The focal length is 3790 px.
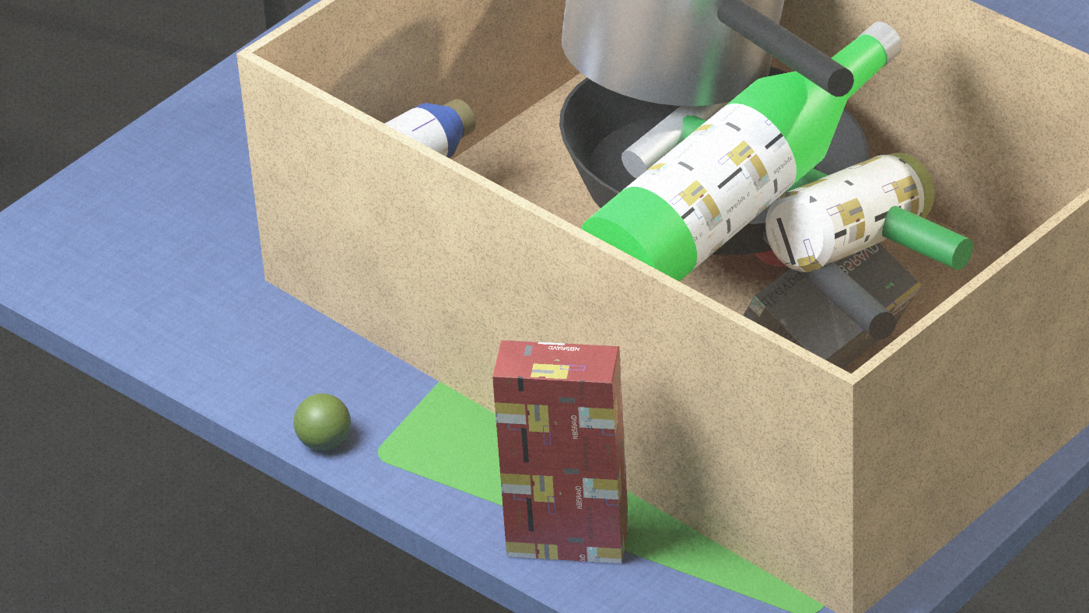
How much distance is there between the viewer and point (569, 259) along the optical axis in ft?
8.814

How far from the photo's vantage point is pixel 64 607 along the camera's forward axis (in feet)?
13.004

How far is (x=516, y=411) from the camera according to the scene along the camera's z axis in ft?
8.676

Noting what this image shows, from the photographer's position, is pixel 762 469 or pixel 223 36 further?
pixel 223 36

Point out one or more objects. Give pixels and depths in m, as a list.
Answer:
- box (562, 450): 2.662 m
- bottle (734, 164): 2.710 m

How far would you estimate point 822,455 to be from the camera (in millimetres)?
2591

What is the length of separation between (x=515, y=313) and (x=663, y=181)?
16.1 cm

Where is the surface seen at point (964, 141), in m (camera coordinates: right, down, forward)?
(0.325, -0.127, 2.936)

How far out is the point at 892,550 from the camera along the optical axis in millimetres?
2666

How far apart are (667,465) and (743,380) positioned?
14.2cm

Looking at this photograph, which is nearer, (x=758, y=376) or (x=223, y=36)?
(x=758, y=376)

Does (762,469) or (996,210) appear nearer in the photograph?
(762,469)

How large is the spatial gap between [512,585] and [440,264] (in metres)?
0.254

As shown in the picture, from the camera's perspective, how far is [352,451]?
111.58 inches

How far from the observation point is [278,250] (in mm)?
2960

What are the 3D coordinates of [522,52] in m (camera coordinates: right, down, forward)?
(-0.018, -0.208, 3.113)

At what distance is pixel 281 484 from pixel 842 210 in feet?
4.767

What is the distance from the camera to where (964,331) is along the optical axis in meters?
2.611
